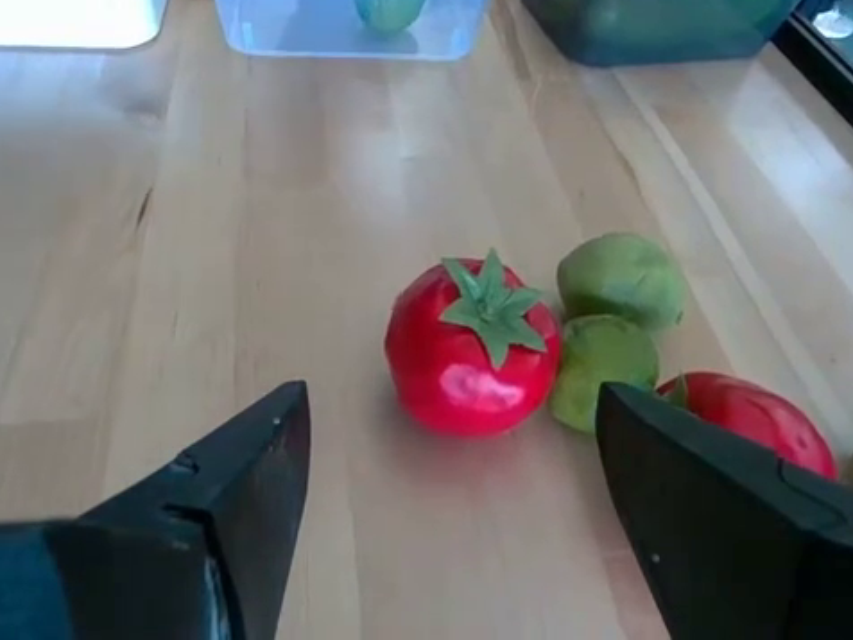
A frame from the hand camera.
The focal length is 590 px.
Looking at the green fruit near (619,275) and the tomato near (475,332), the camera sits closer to the tomato.
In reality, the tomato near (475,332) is 2.6 inches wide.
